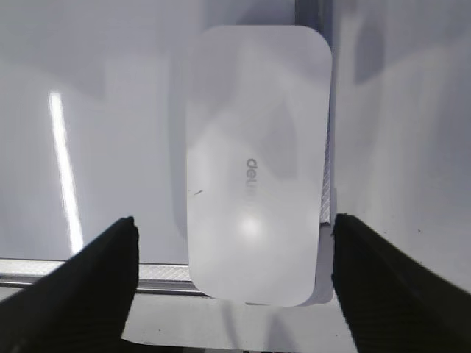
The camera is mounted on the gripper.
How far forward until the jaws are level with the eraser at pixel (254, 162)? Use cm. Roughly 4.3 centimetres.
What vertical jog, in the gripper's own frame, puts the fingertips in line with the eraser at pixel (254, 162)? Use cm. Roughly 0.9 centimetres up.
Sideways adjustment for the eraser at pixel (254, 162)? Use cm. About 1.0 centimetres right, I think.
